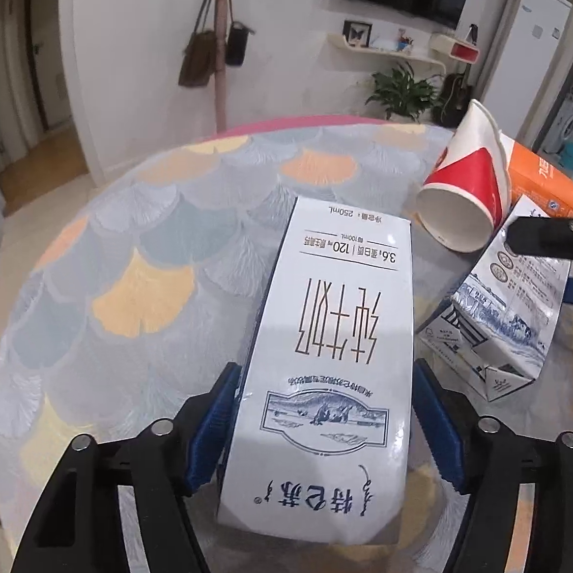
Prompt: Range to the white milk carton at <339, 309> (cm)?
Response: 10.1cm.

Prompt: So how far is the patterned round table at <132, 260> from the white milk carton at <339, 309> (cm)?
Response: 11.7cm.

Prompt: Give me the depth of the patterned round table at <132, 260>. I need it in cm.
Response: 13.7cm.

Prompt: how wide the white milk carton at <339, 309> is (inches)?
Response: 2.1in.

